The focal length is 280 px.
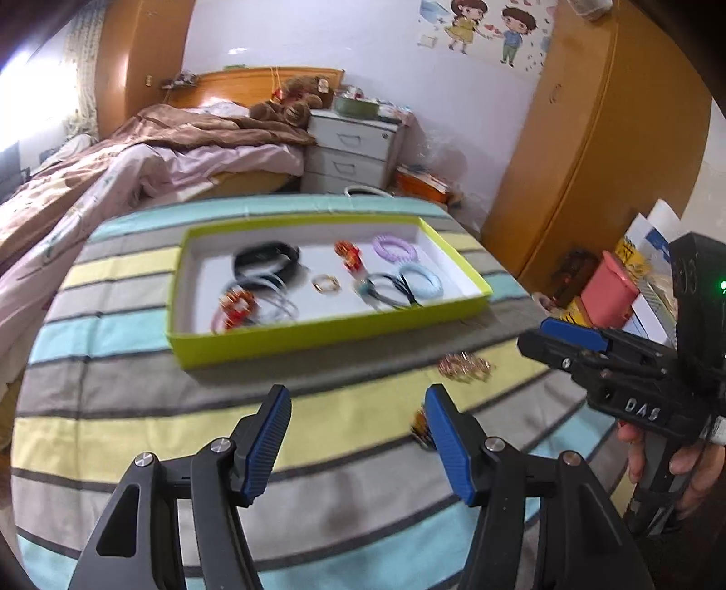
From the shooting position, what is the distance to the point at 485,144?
48.80 inches

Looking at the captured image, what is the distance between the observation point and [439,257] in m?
0.319

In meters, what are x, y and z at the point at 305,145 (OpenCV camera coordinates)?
(-0.245, -0.769, 1.059)

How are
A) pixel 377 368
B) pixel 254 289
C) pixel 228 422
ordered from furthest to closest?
pixel 254 289 → pixel 377 368 → pixel 228 422

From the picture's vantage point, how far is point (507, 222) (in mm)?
1123

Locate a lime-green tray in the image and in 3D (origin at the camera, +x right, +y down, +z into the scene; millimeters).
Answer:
(317, 331), at (-29, 9, 190)

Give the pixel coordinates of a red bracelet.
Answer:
(236,309)

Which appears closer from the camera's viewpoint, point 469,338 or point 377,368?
point 377,368

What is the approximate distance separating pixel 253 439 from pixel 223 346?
106 mm

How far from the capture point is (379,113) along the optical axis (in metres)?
0.998

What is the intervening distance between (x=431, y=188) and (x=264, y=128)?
88.3 cm

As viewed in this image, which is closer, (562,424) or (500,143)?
(562,424)

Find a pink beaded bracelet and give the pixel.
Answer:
(462, 365)

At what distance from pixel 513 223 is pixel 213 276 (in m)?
1.199

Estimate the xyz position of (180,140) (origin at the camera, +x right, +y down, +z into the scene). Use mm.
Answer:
(-605, -596, 647)

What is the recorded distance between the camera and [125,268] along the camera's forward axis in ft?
0.722

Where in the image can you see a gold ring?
(326, 285)

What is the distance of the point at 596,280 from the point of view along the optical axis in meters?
0.707

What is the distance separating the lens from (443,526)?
128 millimetres

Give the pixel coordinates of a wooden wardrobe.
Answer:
[590,159]

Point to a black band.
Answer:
[266,258]

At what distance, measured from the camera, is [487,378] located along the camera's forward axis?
22.0 centimetres
